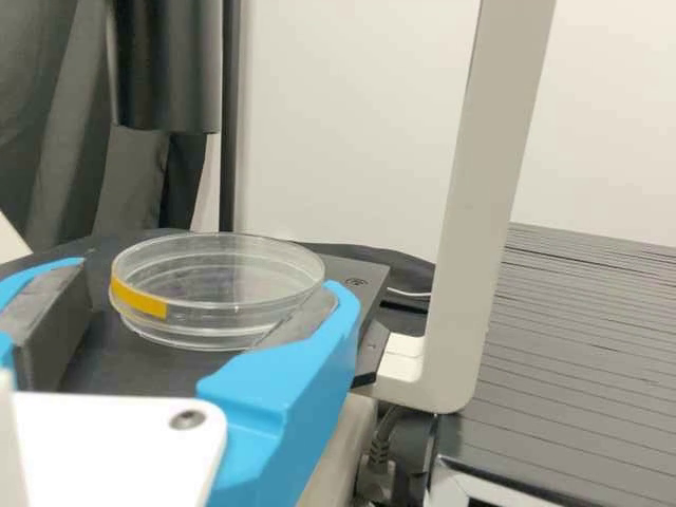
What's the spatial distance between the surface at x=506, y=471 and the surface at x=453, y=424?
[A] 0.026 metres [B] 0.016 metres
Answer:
A
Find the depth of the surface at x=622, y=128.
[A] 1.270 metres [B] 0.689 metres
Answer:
B
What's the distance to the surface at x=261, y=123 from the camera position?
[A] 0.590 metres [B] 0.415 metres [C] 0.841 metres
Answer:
C
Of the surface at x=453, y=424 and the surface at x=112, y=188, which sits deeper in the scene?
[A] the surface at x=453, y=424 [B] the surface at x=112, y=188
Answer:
B
